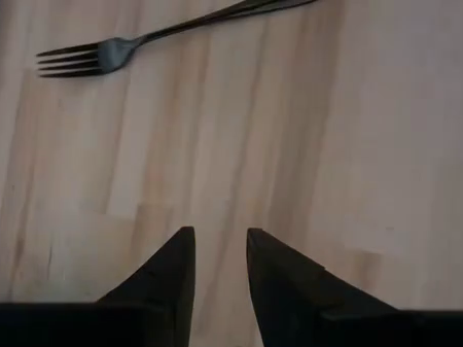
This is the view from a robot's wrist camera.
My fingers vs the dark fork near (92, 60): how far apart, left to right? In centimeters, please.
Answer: The left/right displacement of the dark fork near (92, 60) relative to the tool tip is 9.2 centimeters left.
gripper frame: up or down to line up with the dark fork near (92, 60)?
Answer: For pointing at the dark fork near (92, 60), the required vertical shift in the gripper frame is up.
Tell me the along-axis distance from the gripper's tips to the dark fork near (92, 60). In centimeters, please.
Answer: The remaining forward travel before the fingers are even with the dark fork near (92, 60) is 17.4 centimeters.
